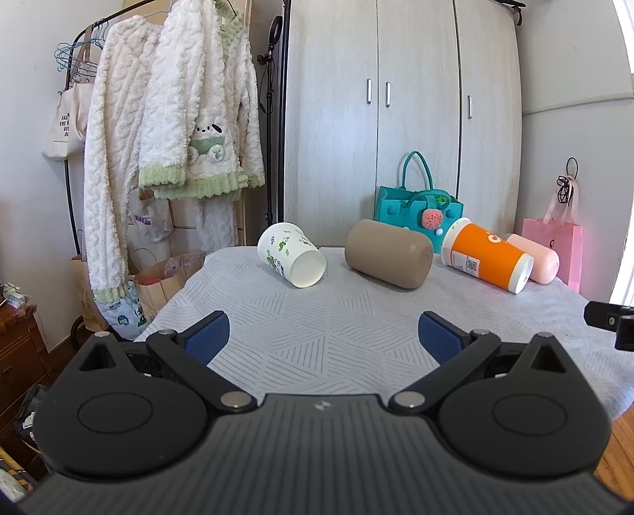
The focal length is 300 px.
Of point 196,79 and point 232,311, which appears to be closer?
point 232,311

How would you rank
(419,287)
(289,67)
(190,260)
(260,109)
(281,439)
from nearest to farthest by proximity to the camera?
(281,439) → (419,287) → (289,67) → (190,260) → (260,109)

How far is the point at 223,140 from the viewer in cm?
72.8

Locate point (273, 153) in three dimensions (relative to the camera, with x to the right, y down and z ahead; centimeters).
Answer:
(-18.9, -36.5, 112.4)

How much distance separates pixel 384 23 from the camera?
2.921 ft

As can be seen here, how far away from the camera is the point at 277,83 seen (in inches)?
40.13

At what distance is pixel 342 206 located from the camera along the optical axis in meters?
1.097

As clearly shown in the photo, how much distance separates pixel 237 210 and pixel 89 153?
65.4 cm

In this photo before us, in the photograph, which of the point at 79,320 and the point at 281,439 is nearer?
the point at 281,439

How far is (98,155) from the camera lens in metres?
0.624

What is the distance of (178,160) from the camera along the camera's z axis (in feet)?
1.936

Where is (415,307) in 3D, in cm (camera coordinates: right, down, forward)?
(11.0, 7.2, 32.6)

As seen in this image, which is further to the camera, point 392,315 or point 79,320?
point 79,320

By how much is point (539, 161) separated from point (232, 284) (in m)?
1.275

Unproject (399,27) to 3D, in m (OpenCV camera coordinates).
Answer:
(0.305, -0.852, 0.898)

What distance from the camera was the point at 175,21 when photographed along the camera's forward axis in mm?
508

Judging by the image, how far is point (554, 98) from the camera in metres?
0.804

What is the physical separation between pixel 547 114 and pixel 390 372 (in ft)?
4.217

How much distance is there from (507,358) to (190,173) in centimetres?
76.8

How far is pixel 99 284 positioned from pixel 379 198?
98.0cm

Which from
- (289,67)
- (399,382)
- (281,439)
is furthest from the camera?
(289,67)

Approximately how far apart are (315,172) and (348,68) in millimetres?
416

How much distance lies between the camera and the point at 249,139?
3.110 feet
